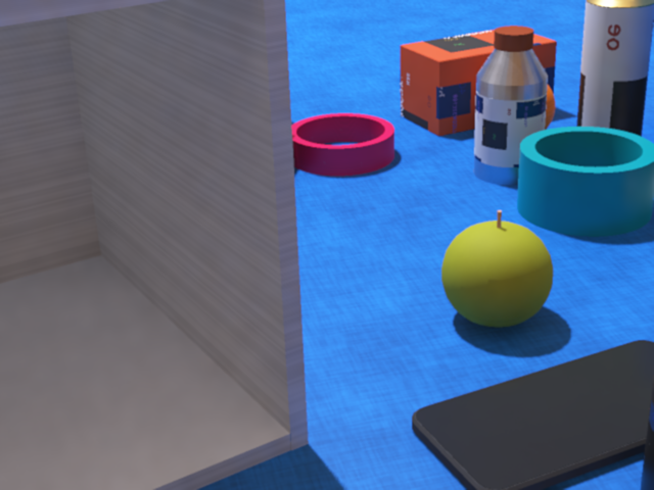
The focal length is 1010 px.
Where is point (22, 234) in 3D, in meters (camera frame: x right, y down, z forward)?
(-0.195, -0.007, 0.648)

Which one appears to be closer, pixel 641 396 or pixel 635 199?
pixel 641 396

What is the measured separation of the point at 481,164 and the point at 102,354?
366mm

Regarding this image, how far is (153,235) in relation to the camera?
1.919ft

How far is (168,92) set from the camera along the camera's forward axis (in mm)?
511

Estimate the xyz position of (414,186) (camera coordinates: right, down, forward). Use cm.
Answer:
(7.0, -4.7, 80.3)

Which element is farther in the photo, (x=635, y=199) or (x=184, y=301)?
(x=635, y=199)

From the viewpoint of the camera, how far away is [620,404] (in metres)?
0.509

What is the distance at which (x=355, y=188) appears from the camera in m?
0.803

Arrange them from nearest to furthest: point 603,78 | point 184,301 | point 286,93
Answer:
point 286,93
point 184,301
point 603,78

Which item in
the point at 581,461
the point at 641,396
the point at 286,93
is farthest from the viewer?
the point at 641,396

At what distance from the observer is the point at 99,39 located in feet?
1.888

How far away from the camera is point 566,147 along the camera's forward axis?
2.524 ft

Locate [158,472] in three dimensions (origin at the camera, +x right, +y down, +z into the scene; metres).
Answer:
(-0.078, 0.106, 0.470)

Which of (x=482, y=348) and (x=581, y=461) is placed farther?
(x=482, y=348)

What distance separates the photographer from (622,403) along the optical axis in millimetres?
510

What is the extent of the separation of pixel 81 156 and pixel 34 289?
0.090 meters

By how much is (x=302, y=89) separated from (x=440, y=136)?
20.5 centimetres

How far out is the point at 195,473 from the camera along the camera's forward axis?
470mm

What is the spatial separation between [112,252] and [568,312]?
29.3cm

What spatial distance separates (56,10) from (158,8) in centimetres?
13.8

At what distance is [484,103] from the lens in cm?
78.1

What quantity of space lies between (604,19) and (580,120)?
8.8 cm
